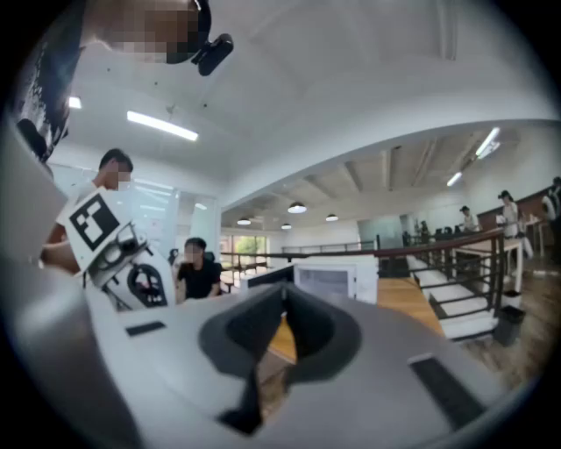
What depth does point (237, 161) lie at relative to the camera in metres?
3.104

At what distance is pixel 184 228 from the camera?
2651 millimetres

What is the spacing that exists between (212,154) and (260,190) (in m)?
2.089

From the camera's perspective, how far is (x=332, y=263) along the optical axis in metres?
0.625

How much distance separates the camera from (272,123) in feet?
7.927

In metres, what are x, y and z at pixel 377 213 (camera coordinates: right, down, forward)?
(3.855, -0.393, 4.666)

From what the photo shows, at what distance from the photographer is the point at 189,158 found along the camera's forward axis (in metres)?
2.744

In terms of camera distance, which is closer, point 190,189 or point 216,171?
point 190,189

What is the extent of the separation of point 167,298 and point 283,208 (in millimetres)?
6068

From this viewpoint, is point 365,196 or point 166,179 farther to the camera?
point 365,196

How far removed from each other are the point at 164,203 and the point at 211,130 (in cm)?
191.2

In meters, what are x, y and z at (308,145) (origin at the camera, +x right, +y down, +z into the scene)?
(0.383, -1.136, 1.743)

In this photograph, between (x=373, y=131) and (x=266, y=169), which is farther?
(x=266, y=169)

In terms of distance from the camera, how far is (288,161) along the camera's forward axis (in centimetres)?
194.3

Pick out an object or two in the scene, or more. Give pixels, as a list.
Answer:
- microwave [333, 279]

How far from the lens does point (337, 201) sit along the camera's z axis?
5709 millimetres

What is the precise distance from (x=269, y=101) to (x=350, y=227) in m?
5.085

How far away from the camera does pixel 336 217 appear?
17.800ft
